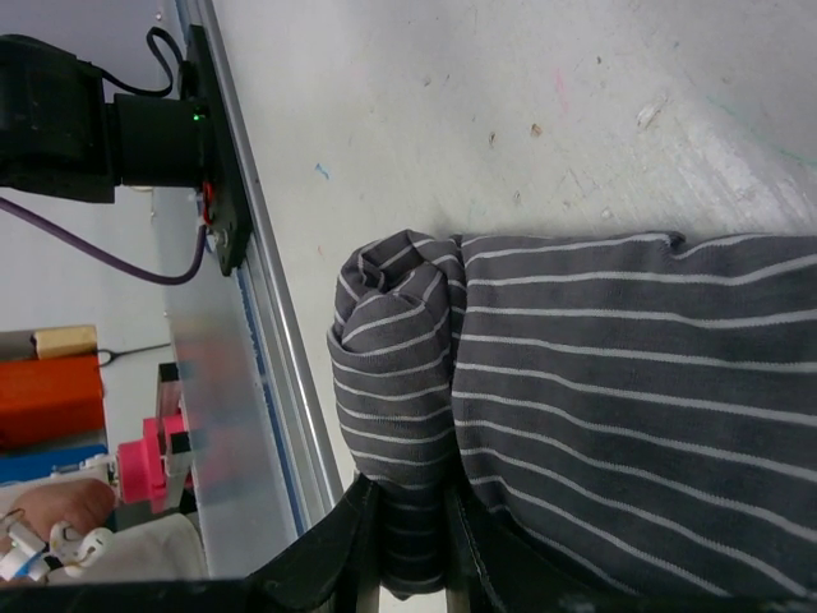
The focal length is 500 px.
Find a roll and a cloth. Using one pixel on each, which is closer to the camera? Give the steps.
Roll: at (395, 372), depth ≈ 11.2 cm
Cloth: at (626, 395), depth ≈ 8.6 cm
Compare the depths: 8.6 < 11.2
Answer: cloth
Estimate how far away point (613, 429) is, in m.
0.09
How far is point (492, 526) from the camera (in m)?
0.09
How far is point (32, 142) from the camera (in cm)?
28.8
